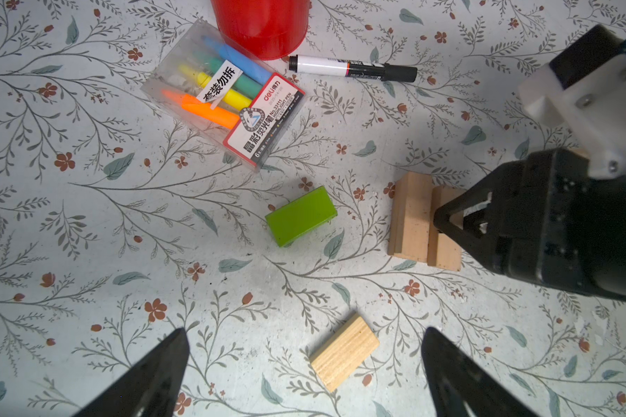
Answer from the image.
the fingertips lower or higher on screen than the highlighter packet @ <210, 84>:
lower
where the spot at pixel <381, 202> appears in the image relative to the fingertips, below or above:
above
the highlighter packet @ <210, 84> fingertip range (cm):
24.1
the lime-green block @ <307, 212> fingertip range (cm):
12.9
